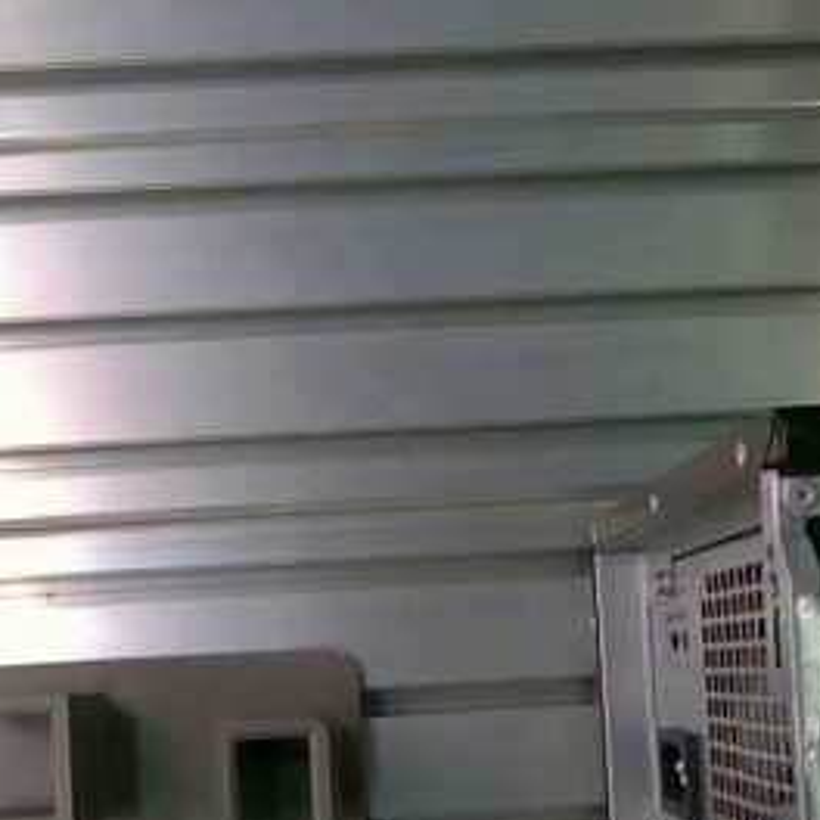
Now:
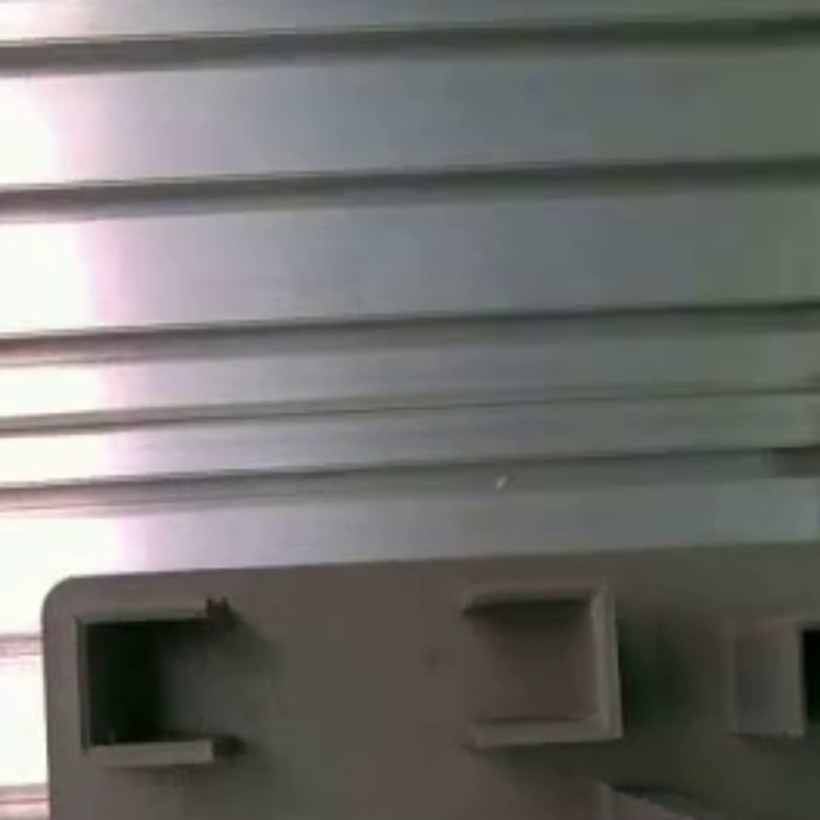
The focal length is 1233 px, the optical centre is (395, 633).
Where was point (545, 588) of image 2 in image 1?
[21, 704]
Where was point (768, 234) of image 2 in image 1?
[280, 376]
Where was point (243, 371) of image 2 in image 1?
out of view
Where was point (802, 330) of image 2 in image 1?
[310, 461]
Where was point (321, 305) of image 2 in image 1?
out of view
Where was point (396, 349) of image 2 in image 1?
out of view
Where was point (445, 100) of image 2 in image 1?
out of view
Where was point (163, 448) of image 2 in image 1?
out of view
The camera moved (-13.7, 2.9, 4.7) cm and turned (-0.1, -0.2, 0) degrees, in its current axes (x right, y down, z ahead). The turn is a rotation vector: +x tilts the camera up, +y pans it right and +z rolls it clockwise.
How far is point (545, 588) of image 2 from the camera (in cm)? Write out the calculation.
Same point in image 1: (21, 704)
Lens distortion: small
Without the rotation = (21, 704) rotated by (0.1, 0.2, 0) degrees = (26, 702)
Shift in x = 26 − 545 = -519 px
Pixels from centre = 26 − 395 = -369 px
Depth = (focal length × move right − pixels from centre × move ahead) / shift = (1233 × (-13.7) − (-369) × 4.7) / (-519) = (-16892.1 − (-1734.3)) / (-519) = -15157.8 / (-519) = 29.2 cm
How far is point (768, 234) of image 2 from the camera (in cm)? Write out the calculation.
Same point in image 1: (280, 376)
Lens distortion: small
Without the rotation = (280, 376) rotated by (0.1, 0.2, 0) degrees = (284, 374)
Shift in x = 284 − 768 = -484 px
Pixels from centre = 284 − 395 = -111 px
Depth = (focal length × move right − pixels from centre × move ahead) / shift = (1233 × (-13.7) − (-111) × 4.7) / (-484) = (-16892.1 − (-521.7)) / (-484) = -16370.4 / (-484) = 33.8 cm
